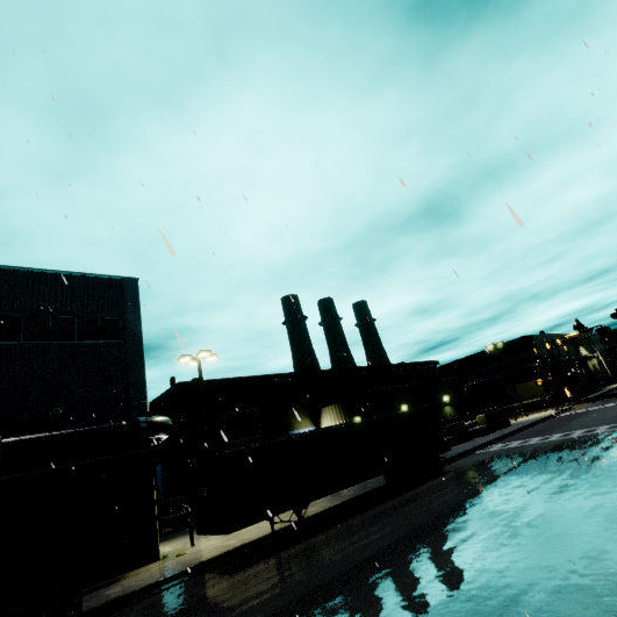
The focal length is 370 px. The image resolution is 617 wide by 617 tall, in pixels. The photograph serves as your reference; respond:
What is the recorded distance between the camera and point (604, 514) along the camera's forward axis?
10101 mm

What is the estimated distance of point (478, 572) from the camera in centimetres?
861

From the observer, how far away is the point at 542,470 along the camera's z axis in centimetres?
1724

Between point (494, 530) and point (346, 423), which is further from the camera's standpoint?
point (346, 423)

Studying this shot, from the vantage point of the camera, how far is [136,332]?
21.3m

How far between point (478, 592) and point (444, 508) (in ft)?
25.4

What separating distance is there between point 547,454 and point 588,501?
409 inches

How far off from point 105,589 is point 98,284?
14.6 metres

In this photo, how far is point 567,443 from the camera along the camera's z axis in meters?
22.6

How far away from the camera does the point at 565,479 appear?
1461 cm

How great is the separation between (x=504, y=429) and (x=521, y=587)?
3662 cm

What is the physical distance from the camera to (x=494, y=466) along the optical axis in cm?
2122

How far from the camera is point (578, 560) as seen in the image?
7965mm

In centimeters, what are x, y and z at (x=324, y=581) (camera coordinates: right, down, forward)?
(40, 733, 1043)

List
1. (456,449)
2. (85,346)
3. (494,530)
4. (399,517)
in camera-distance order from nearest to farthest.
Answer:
(494,530) < (399,517) < (85,346) < (456,449)

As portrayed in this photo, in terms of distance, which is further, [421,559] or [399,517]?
[399,517]

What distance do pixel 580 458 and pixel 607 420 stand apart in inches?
569

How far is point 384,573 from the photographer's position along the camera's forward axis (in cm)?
993

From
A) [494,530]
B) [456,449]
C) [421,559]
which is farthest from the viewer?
[456,449]

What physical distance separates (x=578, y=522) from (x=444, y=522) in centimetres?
422

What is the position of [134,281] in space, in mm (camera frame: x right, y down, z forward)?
(-10742, -1716, 22448)

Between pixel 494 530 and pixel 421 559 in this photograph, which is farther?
pixel 494 530

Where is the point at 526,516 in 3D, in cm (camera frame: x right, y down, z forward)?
(642, 610, 1149)
